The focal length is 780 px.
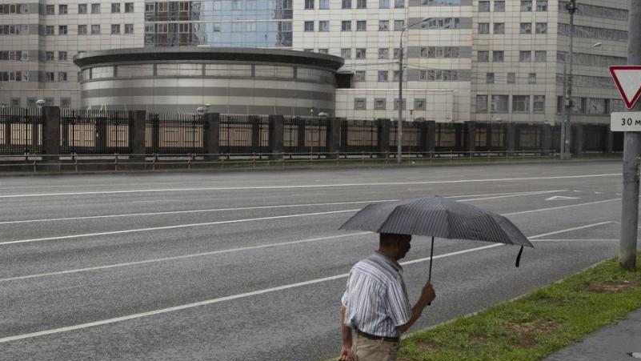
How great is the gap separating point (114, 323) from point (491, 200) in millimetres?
19570

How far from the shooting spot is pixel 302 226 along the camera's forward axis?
1849cm

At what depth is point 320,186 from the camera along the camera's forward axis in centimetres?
3183

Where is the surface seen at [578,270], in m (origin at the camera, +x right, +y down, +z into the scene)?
(4.45, 1.56, 13.35)

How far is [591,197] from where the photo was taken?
1143 inches

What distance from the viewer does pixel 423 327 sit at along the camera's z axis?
9236 mm

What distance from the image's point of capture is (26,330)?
860cm

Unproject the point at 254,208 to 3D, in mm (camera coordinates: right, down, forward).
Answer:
(-1897, 798, 22236)

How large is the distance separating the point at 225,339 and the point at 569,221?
15076 mm

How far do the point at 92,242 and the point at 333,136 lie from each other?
39929 mm

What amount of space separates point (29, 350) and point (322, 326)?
3.21 m

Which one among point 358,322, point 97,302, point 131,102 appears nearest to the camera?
point 358,322

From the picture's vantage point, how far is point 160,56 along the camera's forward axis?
217ft

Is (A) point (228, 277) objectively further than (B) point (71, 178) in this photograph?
No

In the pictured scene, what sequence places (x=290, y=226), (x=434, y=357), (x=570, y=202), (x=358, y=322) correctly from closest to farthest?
(x=358, y=322) < (x=434, y=357) < (x=290, y=226) < (x=570, y=202)

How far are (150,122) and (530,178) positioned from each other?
21.1 meters

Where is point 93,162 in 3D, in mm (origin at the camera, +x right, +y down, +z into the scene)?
(-11700, -911, 40113)

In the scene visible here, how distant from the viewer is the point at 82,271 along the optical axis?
478 inches

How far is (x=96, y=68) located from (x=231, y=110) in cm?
1328

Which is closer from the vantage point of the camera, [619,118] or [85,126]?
[619,118]

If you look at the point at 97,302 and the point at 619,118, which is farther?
the point at 619,118

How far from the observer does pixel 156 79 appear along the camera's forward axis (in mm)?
66578

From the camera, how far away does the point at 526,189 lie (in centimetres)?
3200
